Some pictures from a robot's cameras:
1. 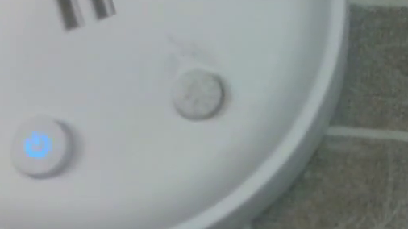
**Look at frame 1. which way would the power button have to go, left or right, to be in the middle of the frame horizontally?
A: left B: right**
B: right

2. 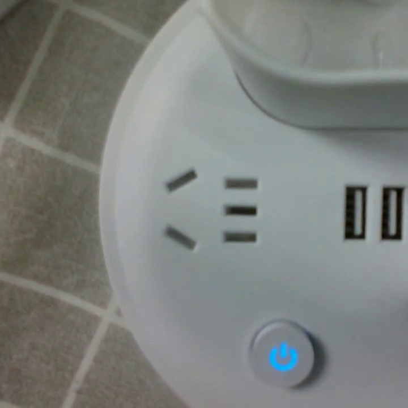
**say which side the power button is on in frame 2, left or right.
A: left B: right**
B: right

